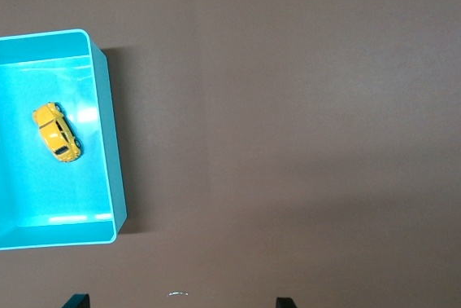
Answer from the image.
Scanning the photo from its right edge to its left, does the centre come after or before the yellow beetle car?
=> before
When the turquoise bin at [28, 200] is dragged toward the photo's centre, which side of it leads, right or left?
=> right
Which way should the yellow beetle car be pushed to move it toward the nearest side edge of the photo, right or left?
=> left
